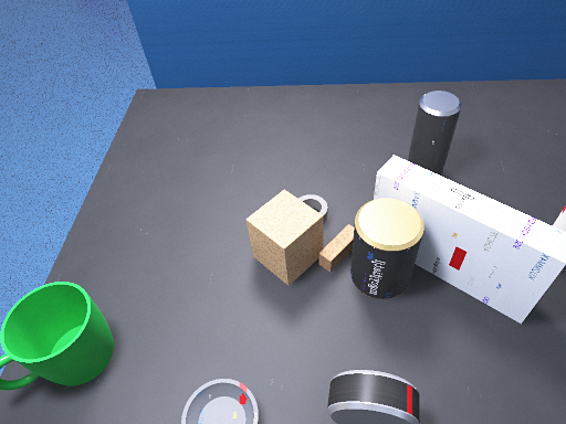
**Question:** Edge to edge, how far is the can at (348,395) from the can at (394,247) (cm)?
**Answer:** Approximately 11.9 centimeters

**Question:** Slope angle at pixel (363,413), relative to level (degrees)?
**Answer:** Approximately 89°

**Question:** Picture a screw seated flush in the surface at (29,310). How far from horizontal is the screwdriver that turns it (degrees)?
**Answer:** Approximately 1°

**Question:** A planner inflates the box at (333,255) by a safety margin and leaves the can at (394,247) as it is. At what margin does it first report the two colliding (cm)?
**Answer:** Approximately 1.3 centimeters

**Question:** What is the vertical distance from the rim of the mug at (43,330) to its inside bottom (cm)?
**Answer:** Approximately 8.4 centimeters

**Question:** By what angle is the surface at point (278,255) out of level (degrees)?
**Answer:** Approximately 90°

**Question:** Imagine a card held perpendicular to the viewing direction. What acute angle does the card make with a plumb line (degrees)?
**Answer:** Approximately 49°

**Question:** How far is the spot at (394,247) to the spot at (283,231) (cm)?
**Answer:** Approximately 12.9 centimeters

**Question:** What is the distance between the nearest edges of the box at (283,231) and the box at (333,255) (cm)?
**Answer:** Approximately 0.6 centimeters

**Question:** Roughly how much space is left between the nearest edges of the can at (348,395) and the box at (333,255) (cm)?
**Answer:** Approximately 15.2 centimeters

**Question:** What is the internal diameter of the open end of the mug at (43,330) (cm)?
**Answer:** Approximately 8.4 centimeters

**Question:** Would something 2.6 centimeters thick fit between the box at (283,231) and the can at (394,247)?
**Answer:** Yep

